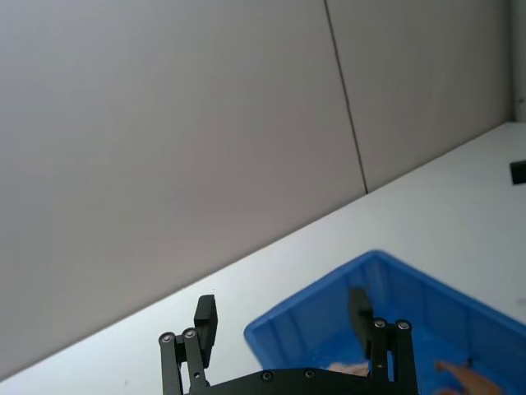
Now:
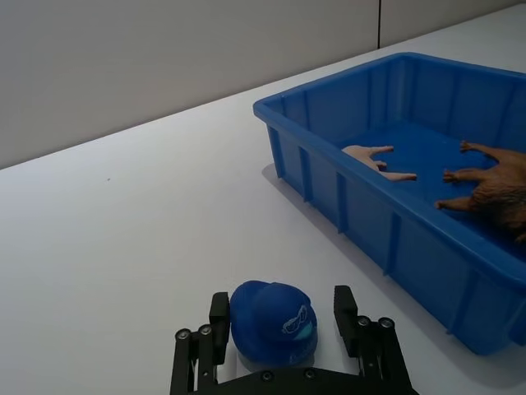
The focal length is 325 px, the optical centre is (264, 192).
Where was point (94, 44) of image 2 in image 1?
[116, 245]
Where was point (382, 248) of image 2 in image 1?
out of view
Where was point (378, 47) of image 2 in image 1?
[366, 191]
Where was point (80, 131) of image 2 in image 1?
[104, 316]
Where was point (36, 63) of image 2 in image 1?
[69, 270]
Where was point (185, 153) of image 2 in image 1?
hidden
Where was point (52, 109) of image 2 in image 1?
[80, 302]
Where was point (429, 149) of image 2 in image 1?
hidden
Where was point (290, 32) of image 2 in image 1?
[284, 198]
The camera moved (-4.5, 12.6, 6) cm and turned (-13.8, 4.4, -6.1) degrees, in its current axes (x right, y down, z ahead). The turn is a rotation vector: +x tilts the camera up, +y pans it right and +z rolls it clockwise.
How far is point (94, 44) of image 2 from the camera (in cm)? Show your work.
Same point in image 1: (116, 245)
Lens distortion: small
With the camera's turn undone = (116, 245) rotated by (13.8, -4.4, 6.1) degrees = (85, 149)
Parallax in y = 149 - 44 = 105 px
Pixels from centre = 149 - 192 = -43 px
Depth = (focal length * move down - pixels from centre * move ahead) / parallax = (325 * 12.6 - (-43) * 6) / 105 = (4095 - (-258)) / 105 = 4353 / 105 = 41.5 cm
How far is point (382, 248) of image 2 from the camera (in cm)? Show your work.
Same point in image 1: out of view, so can't triangulate
Depth: about 19.3 cm
